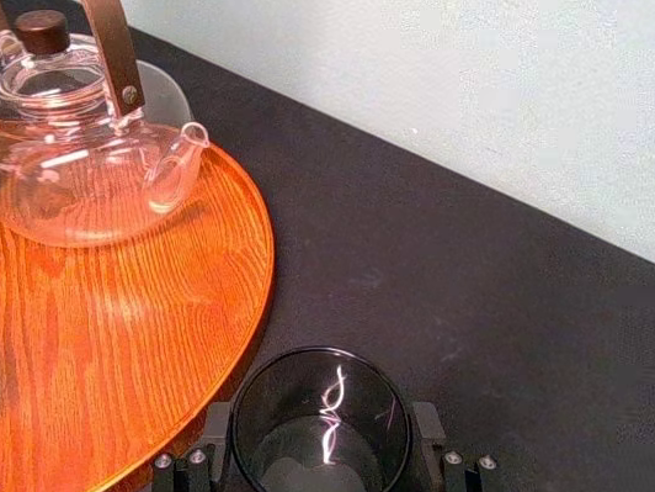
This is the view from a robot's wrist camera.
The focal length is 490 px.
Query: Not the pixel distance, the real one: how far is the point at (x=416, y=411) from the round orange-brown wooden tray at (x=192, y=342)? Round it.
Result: 5 inches.
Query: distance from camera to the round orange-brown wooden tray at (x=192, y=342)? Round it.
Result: 10 inches.
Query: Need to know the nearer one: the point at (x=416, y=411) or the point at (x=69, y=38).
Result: The point at (x=416, y=411).
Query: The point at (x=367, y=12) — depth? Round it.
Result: 15 inches.
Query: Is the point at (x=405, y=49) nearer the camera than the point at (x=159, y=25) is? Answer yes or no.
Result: Yes.
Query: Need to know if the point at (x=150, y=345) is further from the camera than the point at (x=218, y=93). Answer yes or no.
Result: No.
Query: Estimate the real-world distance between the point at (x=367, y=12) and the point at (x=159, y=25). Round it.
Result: 11 inches.
